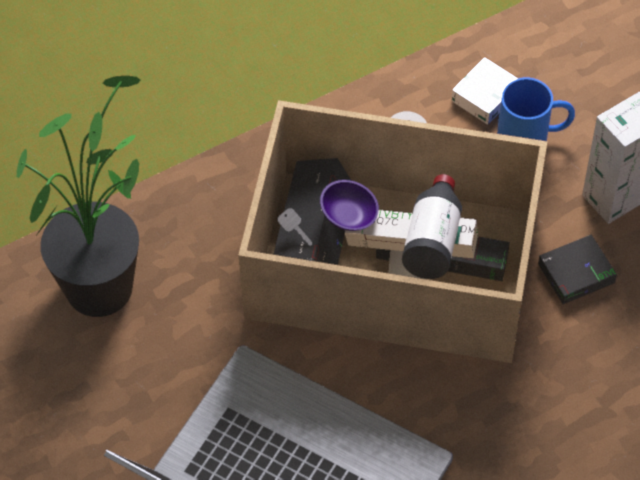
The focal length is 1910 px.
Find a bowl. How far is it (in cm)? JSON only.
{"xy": [349, 205], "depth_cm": 267.1}
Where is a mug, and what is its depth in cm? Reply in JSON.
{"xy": [530, 110], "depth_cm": 284.8}
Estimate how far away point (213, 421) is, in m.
2.60
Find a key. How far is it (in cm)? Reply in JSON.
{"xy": [292, 223], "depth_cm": 266.0}
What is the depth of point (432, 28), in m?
4.13
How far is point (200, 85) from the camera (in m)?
4.06
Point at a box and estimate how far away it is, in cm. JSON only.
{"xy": [482, 90], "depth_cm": 286.9}
